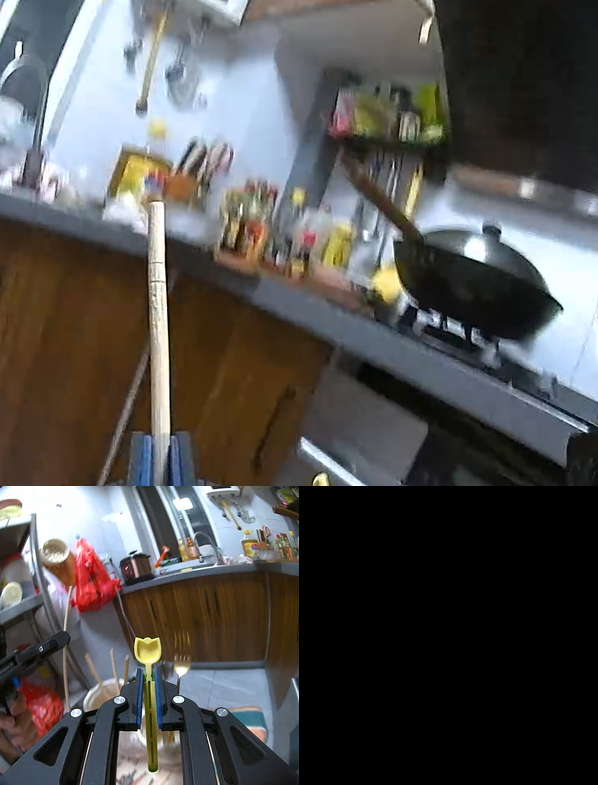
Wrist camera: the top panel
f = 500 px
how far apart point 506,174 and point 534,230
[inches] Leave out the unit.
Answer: 5.8
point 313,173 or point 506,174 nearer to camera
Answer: point 506,174
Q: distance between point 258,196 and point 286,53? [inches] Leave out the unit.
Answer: 20.2
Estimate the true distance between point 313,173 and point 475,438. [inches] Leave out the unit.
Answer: 46.0
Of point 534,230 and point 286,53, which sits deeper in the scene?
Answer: point 286,53
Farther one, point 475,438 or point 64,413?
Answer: point 64,413
